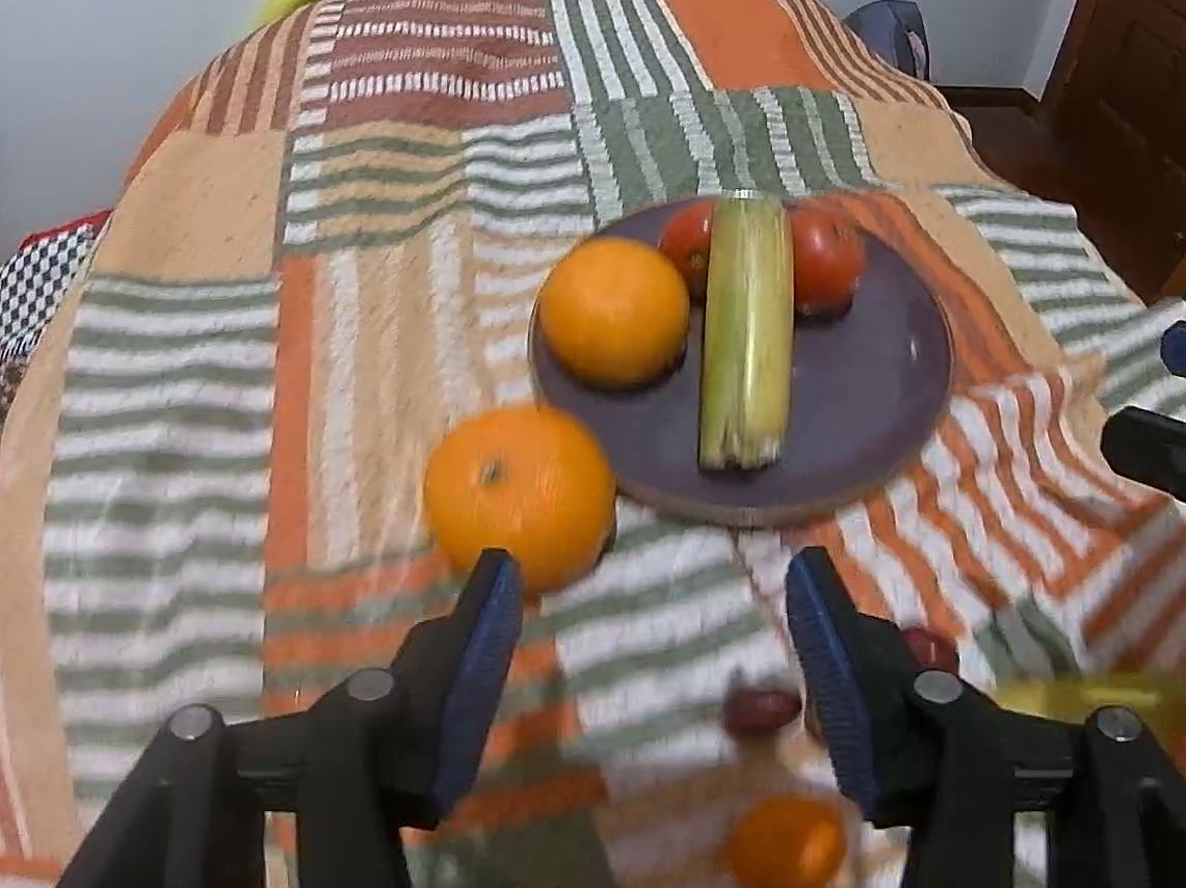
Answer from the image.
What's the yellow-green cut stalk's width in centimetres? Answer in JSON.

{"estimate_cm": 3.5}

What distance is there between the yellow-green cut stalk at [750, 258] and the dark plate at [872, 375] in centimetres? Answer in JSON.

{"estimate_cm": 8.0}

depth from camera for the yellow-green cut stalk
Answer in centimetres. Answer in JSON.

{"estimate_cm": 25.1}

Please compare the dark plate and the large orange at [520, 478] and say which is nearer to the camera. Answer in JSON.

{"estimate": "large orange"}

